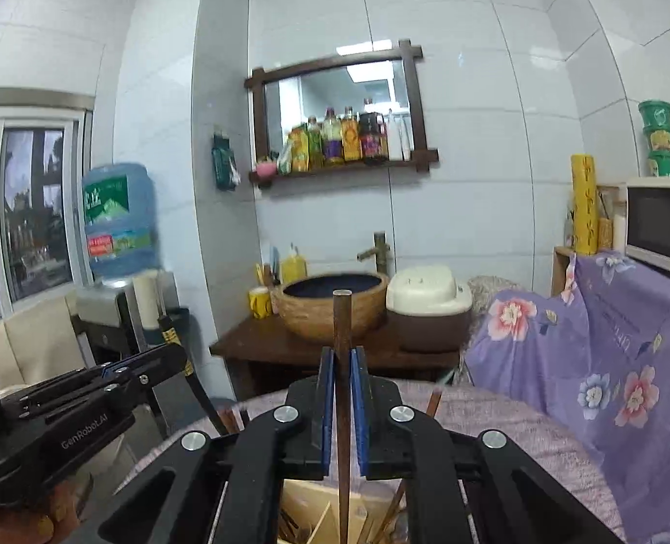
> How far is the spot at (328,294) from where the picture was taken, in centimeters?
112.4 centimeters
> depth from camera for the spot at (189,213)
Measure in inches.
36.3 inches
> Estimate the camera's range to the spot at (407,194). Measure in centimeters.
112.6 centimeters
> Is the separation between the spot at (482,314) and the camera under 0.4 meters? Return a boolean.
false
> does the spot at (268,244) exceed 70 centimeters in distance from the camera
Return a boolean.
true
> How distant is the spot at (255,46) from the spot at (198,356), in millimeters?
1436 millimeters
